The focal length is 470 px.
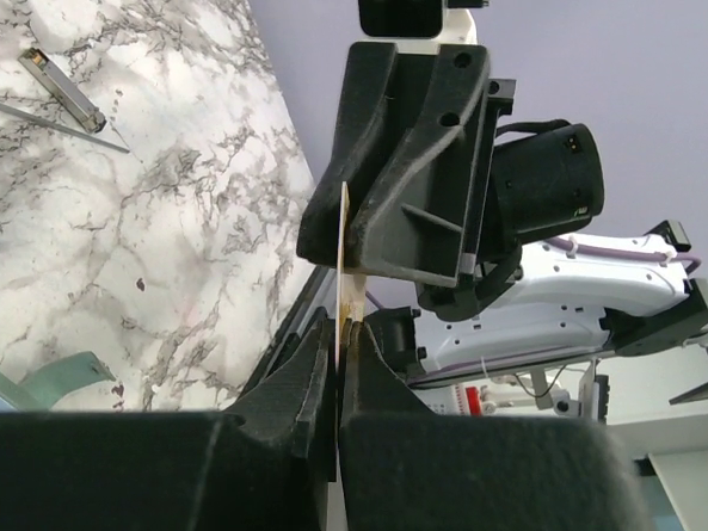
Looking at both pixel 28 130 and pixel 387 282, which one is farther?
pixel 387 282

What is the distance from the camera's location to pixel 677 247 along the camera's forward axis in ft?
1.339

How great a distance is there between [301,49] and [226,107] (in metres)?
0.227

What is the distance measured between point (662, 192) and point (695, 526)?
304.5 centimetres

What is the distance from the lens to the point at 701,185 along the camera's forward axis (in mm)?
696

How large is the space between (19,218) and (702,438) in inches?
148.60

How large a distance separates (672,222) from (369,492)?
1.597 feet

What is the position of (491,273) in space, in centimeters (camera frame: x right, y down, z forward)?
(9.7, 0.6, 32.8)

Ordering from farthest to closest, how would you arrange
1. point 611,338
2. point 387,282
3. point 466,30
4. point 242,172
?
point 387,282, point 242,172, point 611,338, point 466,30

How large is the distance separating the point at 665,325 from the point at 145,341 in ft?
1.439

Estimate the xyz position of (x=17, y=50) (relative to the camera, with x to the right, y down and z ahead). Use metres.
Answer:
(-0.209, -0.133, 0.294)

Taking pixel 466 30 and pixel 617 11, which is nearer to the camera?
pixel 466 30

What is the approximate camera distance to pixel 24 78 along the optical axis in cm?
29.4

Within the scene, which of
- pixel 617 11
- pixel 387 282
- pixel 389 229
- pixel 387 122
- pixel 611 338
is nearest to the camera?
pixel 389 229

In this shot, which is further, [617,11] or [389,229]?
[617,11]

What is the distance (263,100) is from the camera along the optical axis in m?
0.644

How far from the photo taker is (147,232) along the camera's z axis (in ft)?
1.208

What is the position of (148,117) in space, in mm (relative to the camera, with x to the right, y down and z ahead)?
(-175, -126, 401)

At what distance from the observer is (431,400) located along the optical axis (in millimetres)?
896

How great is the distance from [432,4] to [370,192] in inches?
4.90

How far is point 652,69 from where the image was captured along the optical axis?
639mm

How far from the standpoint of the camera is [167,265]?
382 mm

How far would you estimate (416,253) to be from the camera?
6.43 inches
